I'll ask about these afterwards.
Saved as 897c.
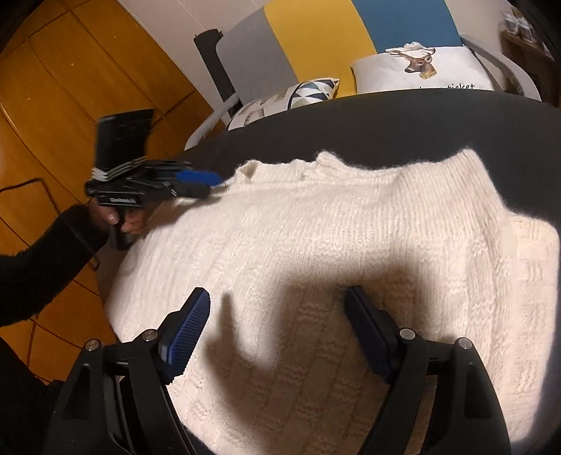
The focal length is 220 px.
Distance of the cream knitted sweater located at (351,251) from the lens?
12.4 cm.
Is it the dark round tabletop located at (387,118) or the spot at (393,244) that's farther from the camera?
The dark round tabletop located at (387,118).
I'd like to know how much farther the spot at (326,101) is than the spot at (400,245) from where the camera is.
25.1 cm.
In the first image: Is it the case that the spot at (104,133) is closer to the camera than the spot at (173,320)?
No.
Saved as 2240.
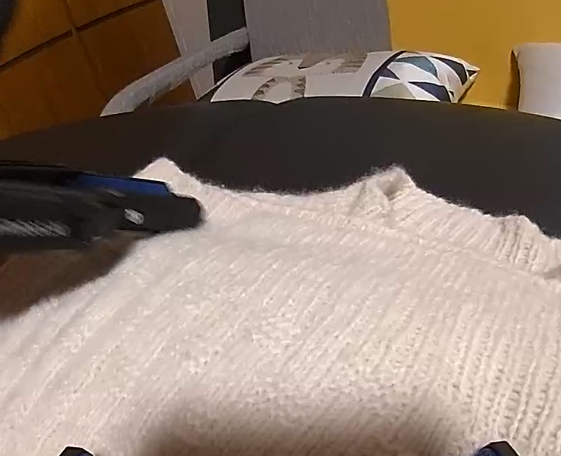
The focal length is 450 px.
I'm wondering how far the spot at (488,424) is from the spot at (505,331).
3.5 cm.
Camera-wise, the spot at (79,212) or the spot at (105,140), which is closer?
The spot at (79,212).
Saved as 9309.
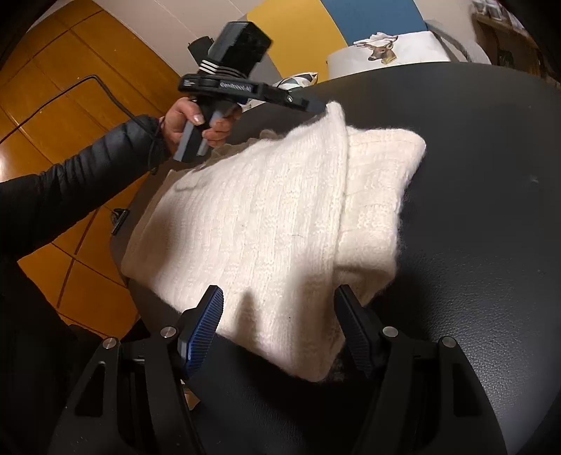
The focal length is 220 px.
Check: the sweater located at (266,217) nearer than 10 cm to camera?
No.
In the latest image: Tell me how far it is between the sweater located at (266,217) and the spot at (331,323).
10.3 cm.
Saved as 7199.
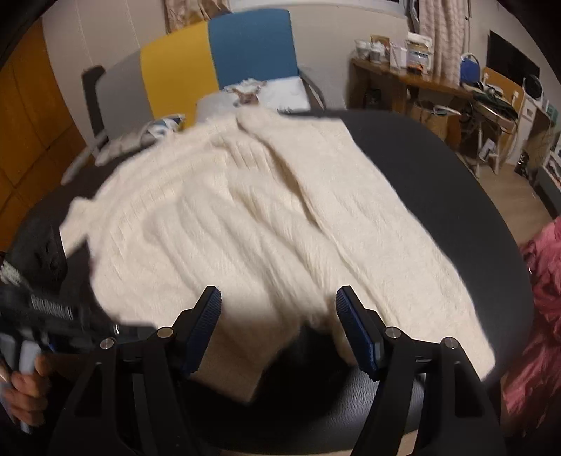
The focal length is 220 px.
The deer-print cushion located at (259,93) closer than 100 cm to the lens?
Yes.
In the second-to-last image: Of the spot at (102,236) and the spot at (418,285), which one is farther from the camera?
The spot at (102,236).
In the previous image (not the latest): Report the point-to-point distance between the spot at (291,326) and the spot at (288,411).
6.8 cm.
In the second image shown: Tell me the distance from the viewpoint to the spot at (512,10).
72.0 cm.
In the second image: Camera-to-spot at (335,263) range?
17.5 cm.
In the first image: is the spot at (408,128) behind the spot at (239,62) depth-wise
No.
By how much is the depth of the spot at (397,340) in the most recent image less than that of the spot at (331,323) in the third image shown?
5.2 cm.
